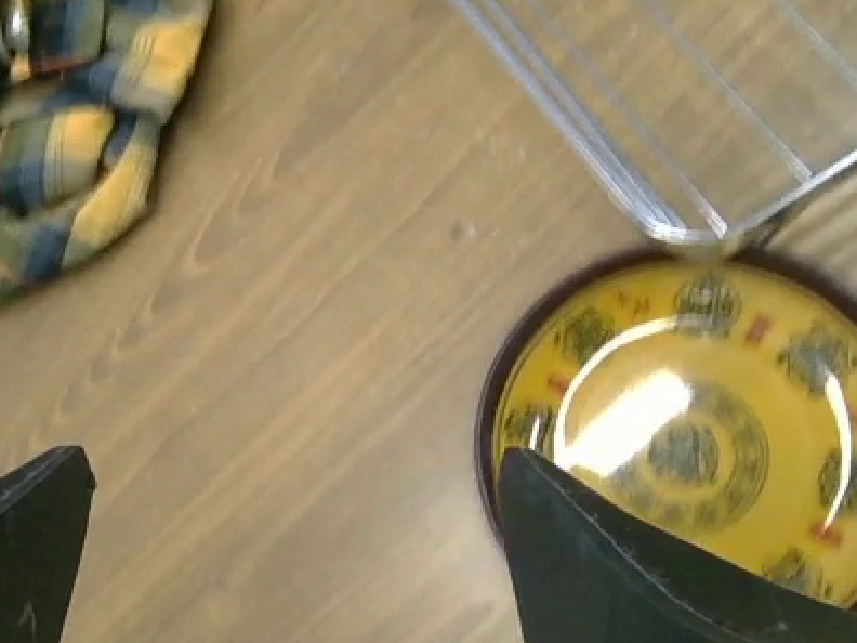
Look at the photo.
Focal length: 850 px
the rack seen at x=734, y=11 sideways distance from gripper:
right: 6.4 in
fingertip distance (the yellow patterned plate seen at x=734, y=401):
8.5 in
end effector advance needed to reach the rack:
8.9 in
